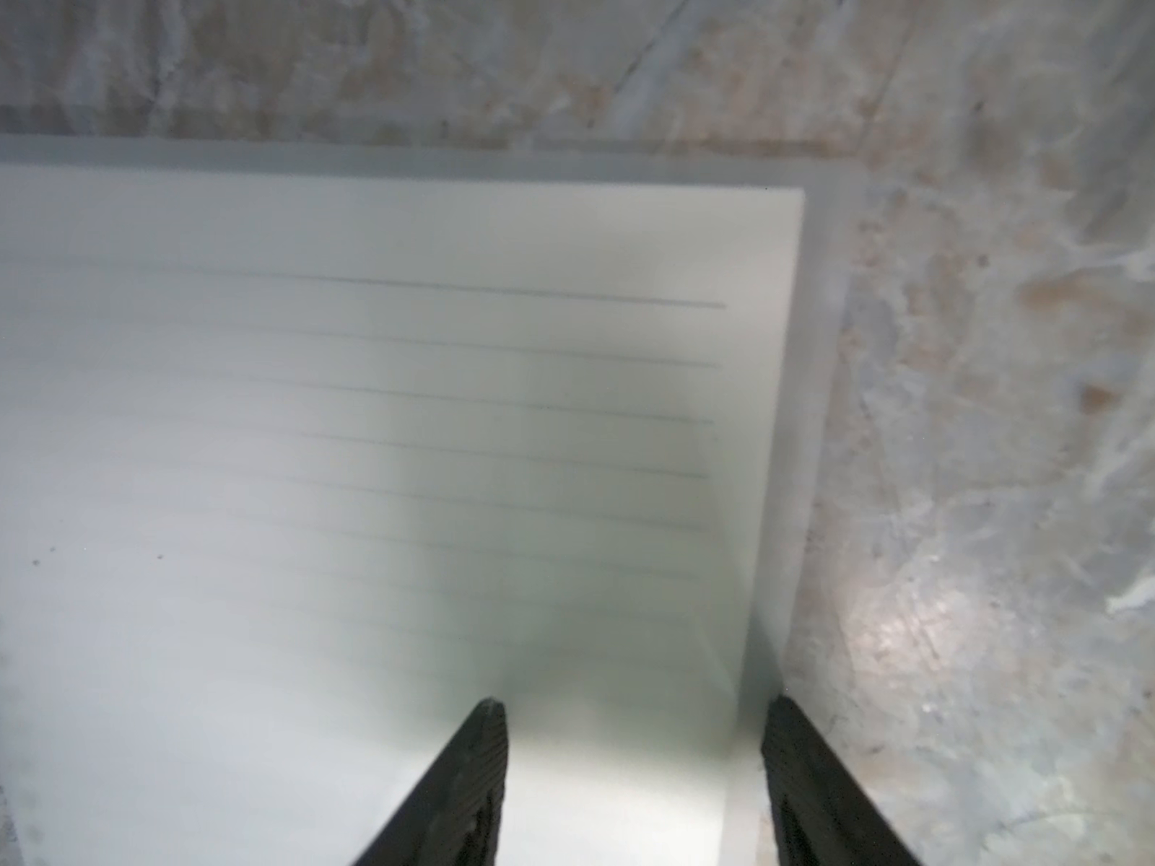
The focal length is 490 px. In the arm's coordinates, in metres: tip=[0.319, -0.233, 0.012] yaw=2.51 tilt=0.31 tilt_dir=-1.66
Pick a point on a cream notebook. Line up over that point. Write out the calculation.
Cream notebook: pixel (398, 449)
Spot straight below the gripper: (638, 694)
Gap right in the image ≈ -0.048 m
Gap up in the image ≈ 0.047 m
Image right, in the arm's axes = (cos(yaw), sin(yaw)) = (cos(2.51), sin(2.51)) = (-0.807, 0.590)
Image up, in the arm's axes = (-sin(yaw), cos(yaw)) = (-0.590, -0.807)
Move = gap right × image right + gap up × image up = -0.048 × (-0.807, 0.590) + 0.047 × (-0.590, -0.807) = (0.011, -0.066) m
Target = tip + move = (0.319, -0.233) + (0.011, -0.066) = (0.330, -0.299) m
Distance to move = √(0.011² + (-0.066)²) = 0.067 m
Lined up already (within 0.02 m)? 0.067 ≥ 0.02, so no
